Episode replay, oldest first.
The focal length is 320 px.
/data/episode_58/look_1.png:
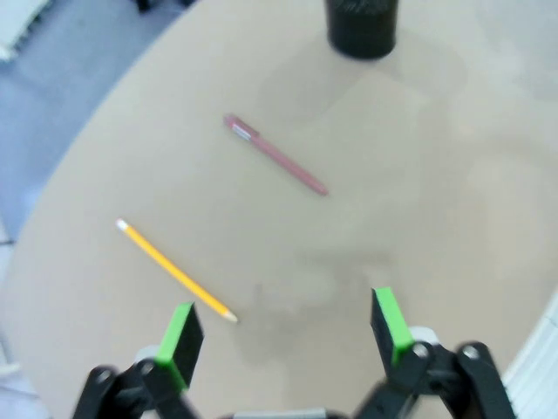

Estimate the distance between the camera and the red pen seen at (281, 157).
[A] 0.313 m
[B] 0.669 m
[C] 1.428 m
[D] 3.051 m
A
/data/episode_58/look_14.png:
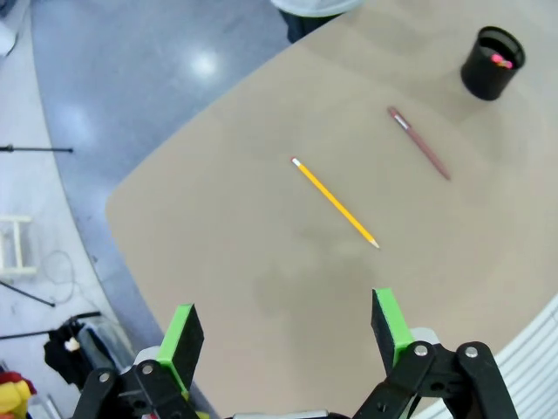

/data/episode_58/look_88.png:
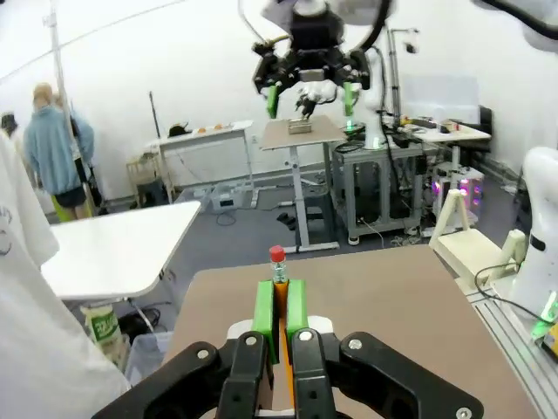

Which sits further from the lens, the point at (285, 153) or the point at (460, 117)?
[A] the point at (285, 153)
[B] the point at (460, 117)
A
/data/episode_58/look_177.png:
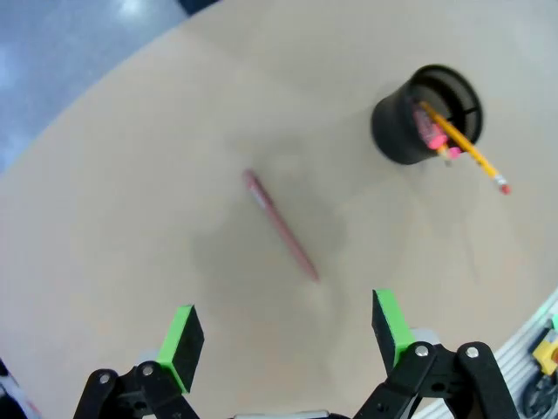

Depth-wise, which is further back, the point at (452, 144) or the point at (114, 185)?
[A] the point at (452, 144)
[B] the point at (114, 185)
B
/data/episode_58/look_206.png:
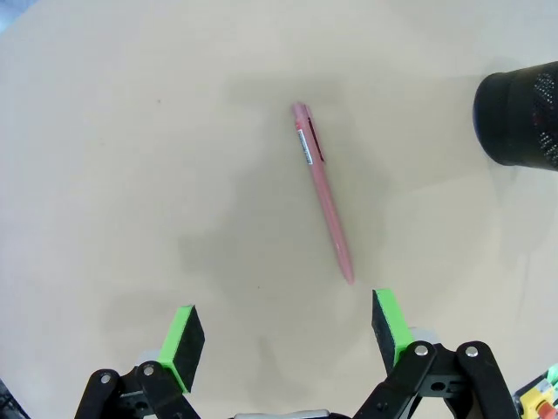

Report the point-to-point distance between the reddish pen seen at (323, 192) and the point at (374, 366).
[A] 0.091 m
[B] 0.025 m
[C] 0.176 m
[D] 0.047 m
C
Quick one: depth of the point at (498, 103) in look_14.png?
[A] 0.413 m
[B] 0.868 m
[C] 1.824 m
A
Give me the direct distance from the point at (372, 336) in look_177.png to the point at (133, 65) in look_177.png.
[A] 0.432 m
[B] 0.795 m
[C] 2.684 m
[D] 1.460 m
A
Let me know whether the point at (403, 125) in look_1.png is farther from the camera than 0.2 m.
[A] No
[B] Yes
B
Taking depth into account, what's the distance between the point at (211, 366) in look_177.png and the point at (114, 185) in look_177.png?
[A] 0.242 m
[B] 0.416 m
A
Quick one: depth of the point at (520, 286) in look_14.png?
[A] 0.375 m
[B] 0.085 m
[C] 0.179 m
A
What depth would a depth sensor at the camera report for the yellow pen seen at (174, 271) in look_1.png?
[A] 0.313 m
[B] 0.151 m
A
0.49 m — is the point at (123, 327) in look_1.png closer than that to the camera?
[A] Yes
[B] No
A
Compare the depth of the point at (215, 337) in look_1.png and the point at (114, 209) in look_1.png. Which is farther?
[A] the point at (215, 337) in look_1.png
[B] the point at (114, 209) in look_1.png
B
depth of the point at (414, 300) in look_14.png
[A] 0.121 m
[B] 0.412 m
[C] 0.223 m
B
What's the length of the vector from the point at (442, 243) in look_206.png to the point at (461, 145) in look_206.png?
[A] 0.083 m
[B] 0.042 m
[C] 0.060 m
A
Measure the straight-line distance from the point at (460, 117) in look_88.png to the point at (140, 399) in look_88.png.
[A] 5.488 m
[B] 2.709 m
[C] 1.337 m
B
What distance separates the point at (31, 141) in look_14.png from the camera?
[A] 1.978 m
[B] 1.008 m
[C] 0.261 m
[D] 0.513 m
A
